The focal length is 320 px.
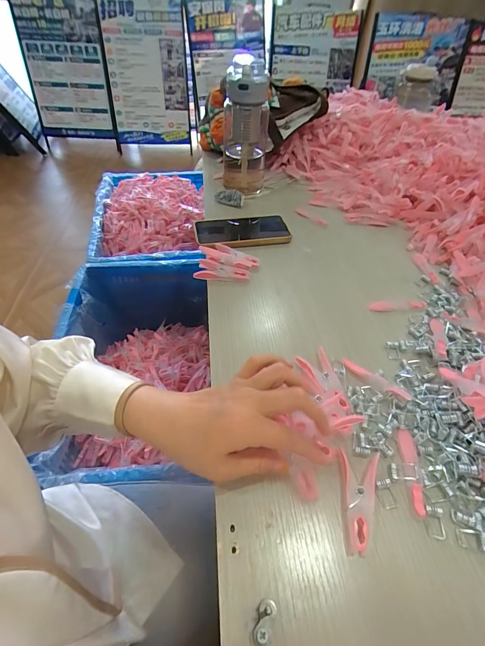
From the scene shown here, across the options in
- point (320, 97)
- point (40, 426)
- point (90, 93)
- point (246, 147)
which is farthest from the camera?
point (90, 93)

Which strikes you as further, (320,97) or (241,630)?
(320,97)

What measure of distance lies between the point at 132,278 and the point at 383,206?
0.75 m

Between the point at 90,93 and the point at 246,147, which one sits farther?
the point at 90,93

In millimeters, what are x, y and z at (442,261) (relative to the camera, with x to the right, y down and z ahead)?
(318, -99, 509)

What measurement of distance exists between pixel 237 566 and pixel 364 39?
2.79 metres

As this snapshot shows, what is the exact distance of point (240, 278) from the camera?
45.3 cm

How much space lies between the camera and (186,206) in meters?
1.22

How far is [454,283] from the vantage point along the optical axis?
474 mm

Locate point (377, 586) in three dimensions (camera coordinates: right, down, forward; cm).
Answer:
(10.0, 19.5, 23.7)

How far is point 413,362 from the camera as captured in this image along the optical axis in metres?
0.38

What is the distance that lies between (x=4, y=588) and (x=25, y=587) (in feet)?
0.05

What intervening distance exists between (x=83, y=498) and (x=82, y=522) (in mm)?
46

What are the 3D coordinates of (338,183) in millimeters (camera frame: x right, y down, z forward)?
(205, -299, 682)

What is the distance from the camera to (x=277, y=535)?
0.26m

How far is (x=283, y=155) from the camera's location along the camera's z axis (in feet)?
2.40

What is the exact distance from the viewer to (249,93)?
499 mm

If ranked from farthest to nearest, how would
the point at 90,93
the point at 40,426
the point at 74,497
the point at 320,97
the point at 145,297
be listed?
the point at 90,93, the point at 145,297, the point at 320,97, the point at 74,497, the point at 40,426

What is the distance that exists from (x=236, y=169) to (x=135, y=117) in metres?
2.21

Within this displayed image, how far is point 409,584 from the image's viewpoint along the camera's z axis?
0.24m

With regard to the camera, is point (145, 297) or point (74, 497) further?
point (145, 297)

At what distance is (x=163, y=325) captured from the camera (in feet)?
3.73

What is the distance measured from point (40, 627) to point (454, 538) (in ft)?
0.99
